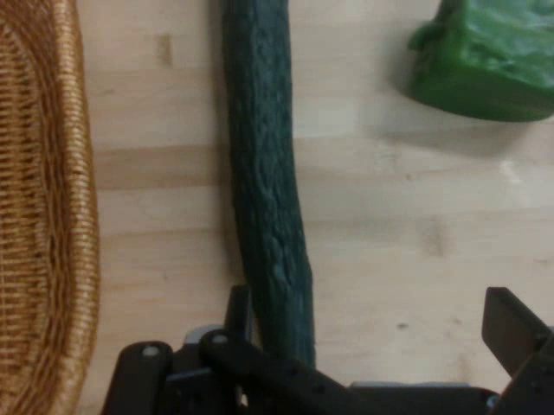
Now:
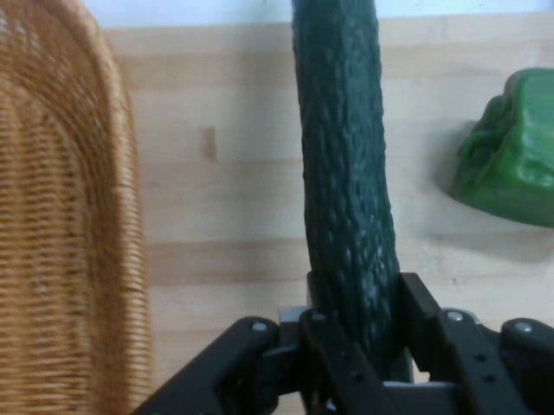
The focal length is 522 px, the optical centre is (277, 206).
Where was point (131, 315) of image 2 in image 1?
[75, 196]
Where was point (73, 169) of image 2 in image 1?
[29, 77]
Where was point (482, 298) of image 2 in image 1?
[435, 193]
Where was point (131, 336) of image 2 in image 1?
[76, 216]
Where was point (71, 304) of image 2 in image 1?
[29, 207]
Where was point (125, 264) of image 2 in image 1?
[69, 148]
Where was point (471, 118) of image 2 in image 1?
[425, 18]
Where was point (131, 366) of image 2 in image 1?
[76, 243]
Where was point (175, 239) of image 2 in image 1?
[133, 145]
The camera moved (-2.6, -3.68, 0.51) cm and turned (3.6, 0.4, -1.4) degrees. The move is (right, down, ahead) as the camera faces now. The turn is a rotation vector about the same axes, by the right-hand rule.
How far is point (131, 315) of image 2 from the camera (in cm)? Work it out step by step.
Match in image 1: (75, 196)
Lens distortion: small
Without the rotation = (75, 196) rotated by (-3.6, -0.4, 1.4) degrees = (71, 224)
Parallax in y = 224 - 315 = -91 px
Pixels from centre = 224 - 206 = 18 px
Depth = (focal length × move down - pixels from centre × move ahead) / parallax = (522 × (-3.68) - 18 × 0.51) / (-91) = (-1920.96 - 9.18) / (-91) = -1930.14 / (-91) = 21.2 cm
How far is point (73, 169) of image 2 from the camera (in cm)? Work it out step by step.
Match in image 1: (29, 77)
Lens distortion: small
Without the rotation = (29, 77) rotated by (-3.6, -0.4, 1.4) degrees = (31, 105)
Parallax in y = 105 - 169 = -64 px
Pixels from centre = 105 - 206 = -101 px
Depth = (focal length × move down - pixels from centre × move ahead) / parallax = (522 × (-3.68) - (-101) × 0.51) / (-64) = (-1920.96 - (-51.51)) / (-64) = -1869.45 / (-64) = 29.2 cm
